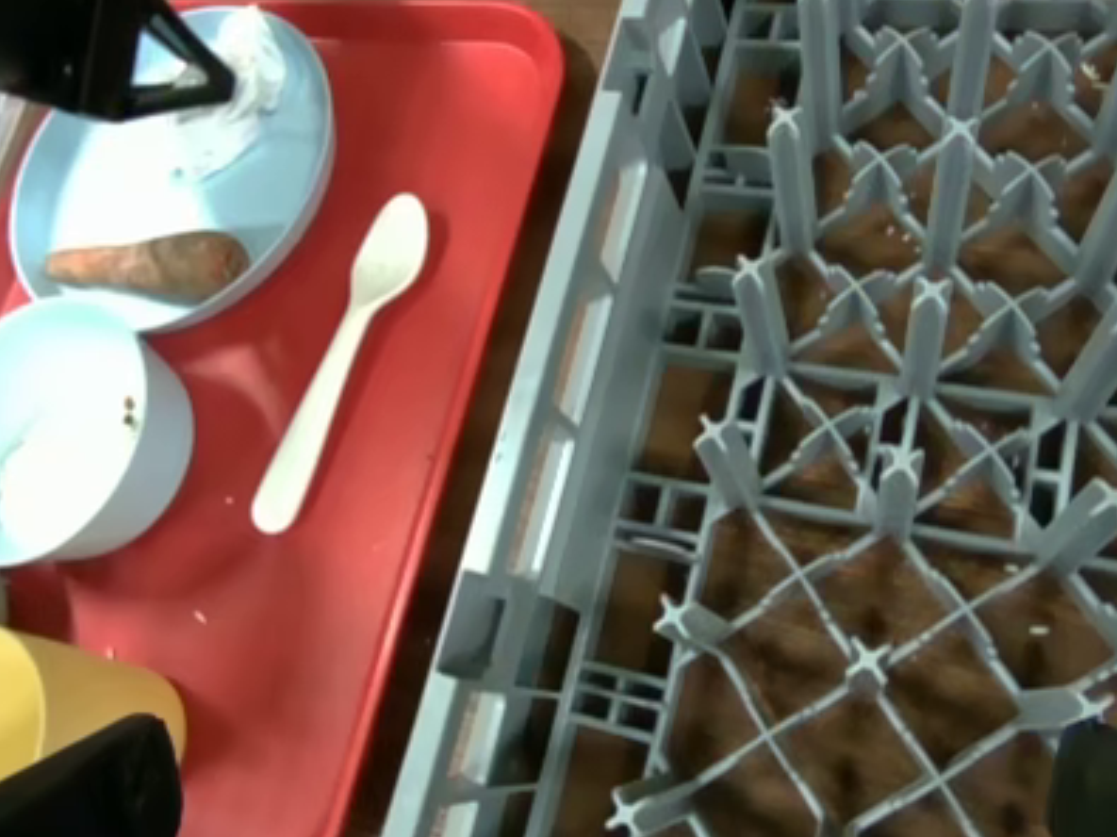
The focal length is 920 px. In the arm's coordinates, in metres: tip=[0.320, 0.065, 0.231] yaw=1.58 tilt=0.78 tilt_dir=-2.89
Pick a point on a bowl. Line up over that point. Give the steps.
Bowl: pixel (60, 419)
Going straight down, the gripper lands at: (764, 747)
Gap right in the image ≈ -0.329 m
Gap up in the image ≈ 0.142 m
Image right, in the arm's axes = (cos(yaw), sin(yaw)) = (cos(1.58), sin(1.58)) = (-0.009, 1.000)
Image up, in the arm's axes = (-sin(yaw), cos(yaw)) = (-1.000, -0.009)
Move = gap right × image right + gap up × image up = -0.329 × (-0.009, 1.000) + 0.142 × (-1.000, -0.009) = (-0.139, -0.330) m
Target = tip + move = (0.320, 0.065) + (-0.139, -0.330) = (0.181, -0.265) m
Length of the move = √((-0.139)² + (-0.330)²) = 0.358 m
Lined up to begin with (within 0.02 m)? 0.358 ≥ 0.02, so no
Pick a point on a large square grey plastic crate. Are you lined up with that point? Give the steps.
Large square grey plastic crate: pixel (1013, 434)
Going straight down, the gripper lands at: (764, 747)
Gap right in the image ≈ 0.090 m
Gap up in the image ≈ 0.105 m
Image right, in the arm's axes = (cos(yaw), sin(yaw)) = (cos(1.58), sin(1.58)) = (-0.009, 1.000)
Image up, in the arm's axes = (-sin(yaw), cos(yaw)) = (-1.000, -0.009)
Move = gap right × image right + gap up × image up = 0.090 × (-0.009, 1.000) + 0.105 × (-1.000, -0.009) = (-0.106, 0.089) m
Target = tip + move = (0.320, 0.065) + (-0.106, 0.089) = (0.214, 0.154) m
Length of the move = √((-0.106)² + 0.089²) = 0.138 m
Lined up (within 0.02 m)? 0.138 ≥ 0.02, so no
